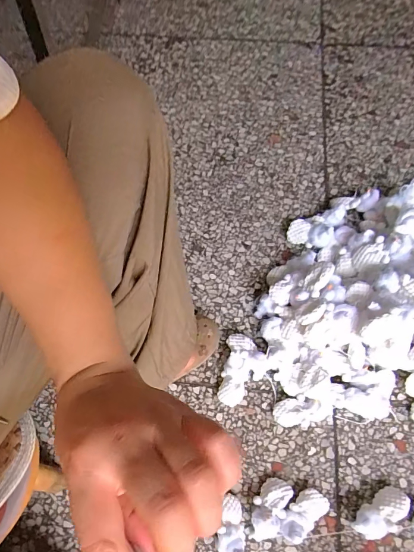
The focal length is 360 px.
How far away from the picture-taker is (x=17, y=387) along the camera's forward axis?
30.5 centimetres

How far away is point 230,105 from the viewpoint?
1.012m

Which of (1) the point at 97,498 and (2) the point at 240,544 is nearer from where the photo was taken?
(1) the point at 97,498

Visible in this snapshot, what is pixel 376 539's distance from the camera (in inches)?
18.29

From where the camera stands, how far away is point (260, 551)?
44.9 centimetres

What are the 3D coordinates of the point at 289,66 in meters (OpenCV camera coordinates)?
(0.200, -0.497, 1.104)

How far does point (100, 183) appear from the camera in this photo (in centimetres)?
31.6

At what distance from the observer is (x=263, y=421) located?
55.9cm

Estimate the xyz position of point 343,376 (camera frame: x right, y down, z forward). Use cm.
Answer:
(22.7, 17.8, 59.5)

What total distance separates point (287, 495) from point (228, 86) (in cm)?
96.8

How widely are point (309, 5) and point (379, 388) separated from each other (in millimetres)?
1128

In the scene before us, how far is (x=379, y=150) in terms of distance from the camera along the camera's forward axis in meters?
0.942

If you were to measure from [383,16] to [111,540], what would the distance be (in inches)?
59.80

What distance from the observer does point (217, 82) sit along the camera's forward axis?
3.460 ft

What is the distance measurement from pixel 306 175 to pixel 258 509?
0.701 meters

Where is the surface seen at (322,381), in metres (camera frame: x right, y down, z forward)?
(0.182, 0.176, 0.557)

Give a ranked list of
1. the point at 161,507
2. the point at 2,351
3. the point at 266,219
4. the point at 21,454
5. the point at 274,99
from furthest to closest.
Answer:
1. the point at 274,99
2. the point at 266,219
3. the point at 21,454
4. the point at 2,351
5. the point at 161,507

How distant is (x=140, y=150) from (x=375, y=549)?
60.5 cm

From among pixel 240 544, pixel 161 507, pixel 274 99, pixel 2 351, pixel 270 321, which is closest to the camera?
pixel 161 507

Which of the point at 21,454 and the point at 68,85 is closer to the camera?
the point at 68,85

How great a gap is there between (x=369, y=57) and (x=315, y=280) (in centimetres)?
80.7

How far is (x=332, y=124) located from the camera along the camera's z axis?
0.994m

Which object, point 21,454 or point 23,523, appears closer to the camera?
point 21,454
